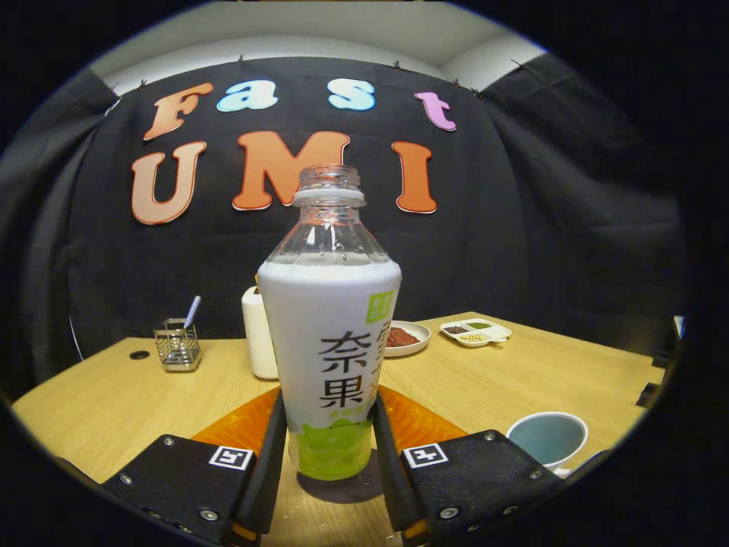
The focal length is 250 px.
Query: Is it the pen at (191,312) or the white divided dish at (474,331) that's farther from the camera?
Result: white divided dish
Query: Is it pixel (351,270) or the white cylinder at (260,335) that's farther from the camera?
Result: white cylinder at (260,335)
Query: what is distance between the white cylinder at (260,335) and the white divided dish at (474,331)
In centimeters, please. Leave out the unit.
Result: 45.4
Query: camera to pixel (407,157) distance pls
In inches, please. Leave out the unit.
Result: 29.5
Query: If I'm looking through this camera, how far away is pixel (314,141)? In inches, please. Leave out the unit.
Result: 25.1
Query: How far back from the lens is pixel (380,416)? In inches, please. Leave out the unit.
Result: 4.1
